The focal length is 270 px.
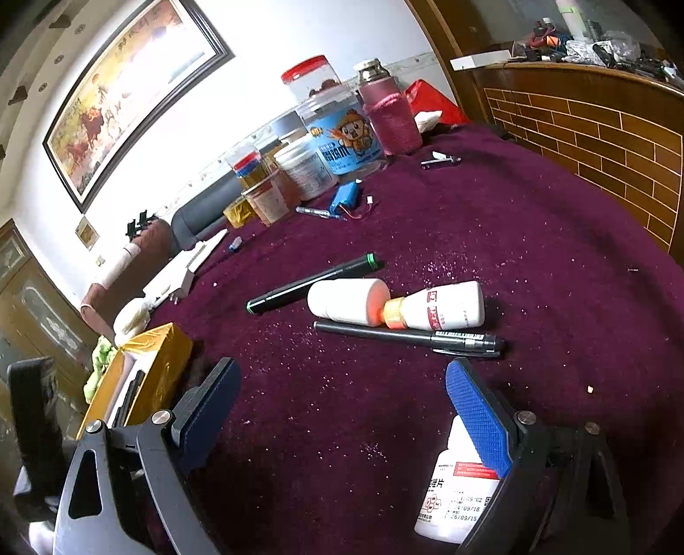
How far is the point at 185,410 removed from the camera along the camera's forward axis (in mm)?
69

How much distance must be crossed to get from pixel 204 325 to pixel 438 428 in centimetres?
31.7

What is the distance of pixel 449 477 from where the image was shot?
73 millimetres

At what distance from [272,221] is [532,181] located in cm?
40.8

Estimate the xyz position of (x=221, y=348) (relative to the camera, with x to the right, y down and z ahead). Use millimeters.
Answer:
(-131, 77, 265)

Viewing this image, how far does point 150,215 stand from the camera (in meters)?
1.71

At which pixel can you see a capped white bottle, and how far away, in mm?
(396, 305), 169 mm

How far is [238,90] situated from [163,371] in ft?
5.72

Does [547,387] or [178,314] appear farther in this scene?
[178,314]

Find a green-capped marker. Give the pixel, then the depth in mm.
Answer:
(284, 293), 263 mm

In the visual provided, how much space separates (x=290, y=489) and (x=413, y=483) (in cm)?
7.5

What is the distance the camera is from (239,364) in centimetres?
23.2

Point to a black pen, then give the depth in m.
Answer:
(410, 337), 0.160 m

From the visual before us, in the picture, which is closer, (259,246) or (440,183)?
(440,183)

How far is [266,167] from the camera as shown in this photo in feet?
1.41

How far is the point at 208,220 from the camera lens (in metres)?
1.54

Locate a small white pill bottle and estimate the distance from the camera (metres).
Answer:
(458,495), 0.066 metres

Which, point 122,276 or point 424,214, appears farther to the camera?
point 122,276

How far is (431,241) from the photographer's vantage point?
9.17 inches

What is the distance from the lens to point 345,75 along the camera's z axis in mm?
1312

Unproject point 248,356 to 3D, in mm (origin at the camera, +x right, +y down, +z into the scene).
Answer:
(-88, 74, 235)
